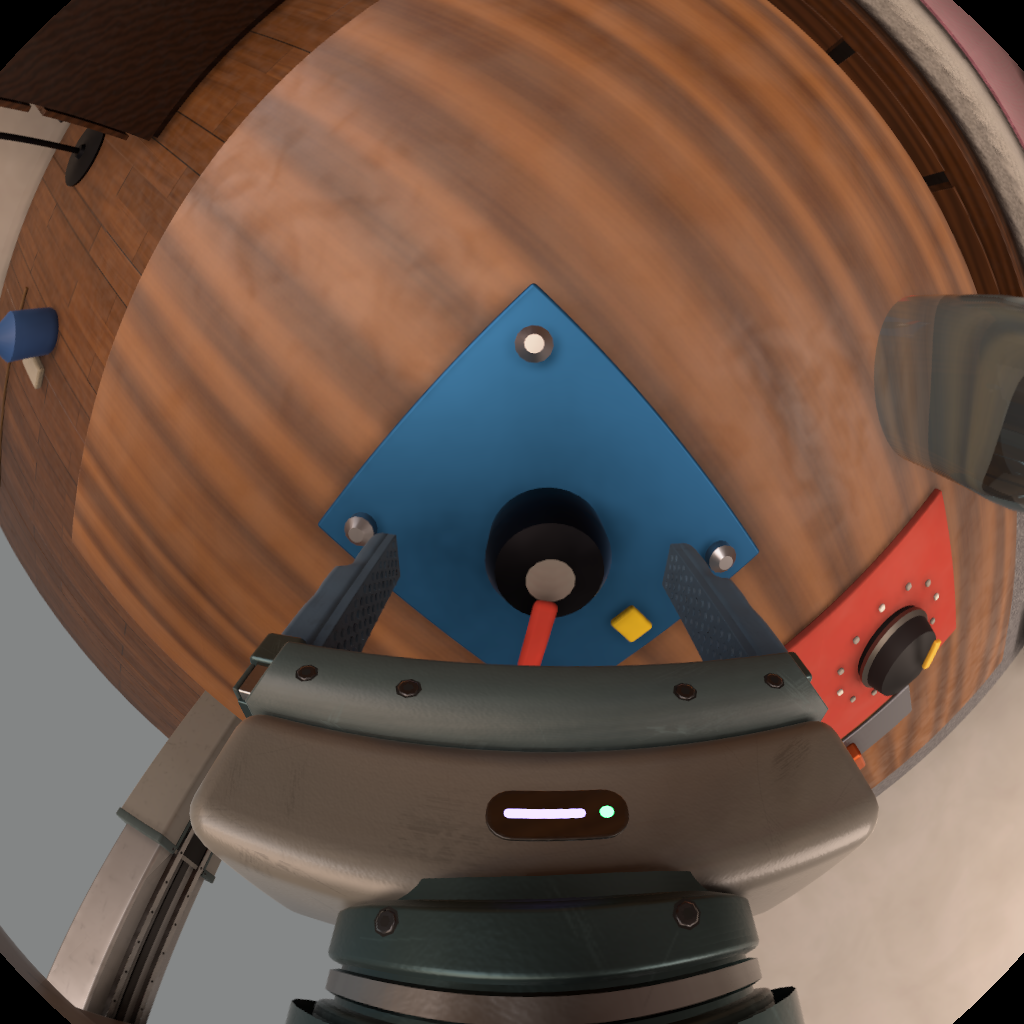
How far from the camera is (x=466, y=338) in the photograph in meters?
0.169

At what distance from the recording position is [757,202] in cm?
13.4

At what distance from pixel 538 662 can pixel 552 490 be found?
0.076 meters

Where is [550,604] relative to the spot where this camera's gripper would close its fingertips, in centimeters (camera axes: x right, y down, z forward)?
(0.7, 1.7, -0.3)

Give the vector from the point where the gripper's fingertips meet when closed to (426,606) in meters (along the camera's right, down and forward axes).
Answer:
(-0.055, 0.031, 0.050)

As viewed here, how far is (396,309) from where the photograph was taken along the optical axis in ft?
0.541

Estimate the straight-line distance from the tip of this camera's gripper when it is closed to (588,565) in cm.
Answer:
2.3

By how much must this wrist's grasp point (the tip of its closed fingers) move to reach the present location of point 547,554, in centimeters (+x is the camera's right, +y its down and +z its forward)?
(0.5, -0.3, -0.2)

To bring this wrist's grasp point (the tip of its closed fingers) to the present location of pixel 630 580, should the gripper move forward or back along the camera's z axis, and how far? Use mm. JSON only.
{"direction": "forward", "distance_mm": 39}

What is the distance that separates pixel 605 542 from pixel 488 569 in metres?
0.052

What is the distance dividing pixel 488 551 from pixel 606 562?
5.0 centimetres

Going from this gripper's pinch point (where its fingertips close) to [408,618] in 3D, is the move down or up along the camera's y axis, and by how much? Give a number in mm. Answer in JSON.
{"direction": "down", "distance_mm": 42}

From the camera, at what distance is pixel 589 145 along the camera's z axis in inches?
5.17

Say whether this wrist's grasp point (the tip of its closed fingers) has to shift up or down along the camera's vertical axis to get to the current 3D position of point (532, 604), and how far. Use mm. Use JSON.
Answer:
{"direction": "down", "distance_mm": 20}

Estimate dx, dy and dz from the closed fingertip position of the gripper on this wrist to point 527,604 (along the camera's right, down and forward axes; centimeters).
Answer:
(-0.2, 2.0, 0.9)

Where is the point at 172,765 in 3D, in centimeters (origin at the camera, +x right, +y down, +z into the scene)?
(-54.4, 40.6, 39.8)

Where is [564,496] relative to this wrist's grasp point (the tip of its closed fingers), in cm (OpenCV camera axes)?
(1.4, -2.7, 1.4)

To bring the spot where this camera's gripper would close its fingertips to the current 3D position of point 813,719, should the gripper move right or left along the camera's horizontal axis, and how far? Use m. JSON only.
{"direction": "right", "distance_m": 0.049}

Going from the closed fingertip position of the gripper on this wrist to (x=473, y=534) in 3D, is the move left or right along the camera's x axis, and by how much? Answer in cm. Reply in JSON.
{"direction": "left", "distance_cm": 2.7}

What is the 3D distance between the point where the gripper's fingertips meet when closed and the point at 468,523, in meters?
0.045
